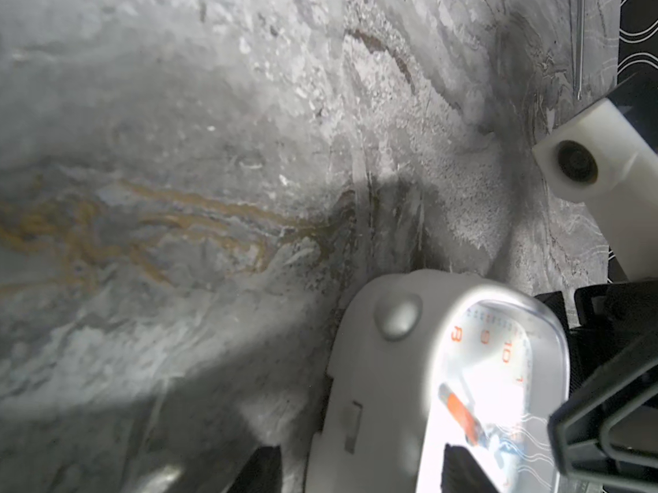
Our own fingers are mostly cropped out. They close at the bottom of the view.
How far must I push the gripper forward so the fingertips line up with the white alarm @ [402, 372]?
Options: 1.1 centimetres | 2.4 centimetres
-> 1.1 centimetres
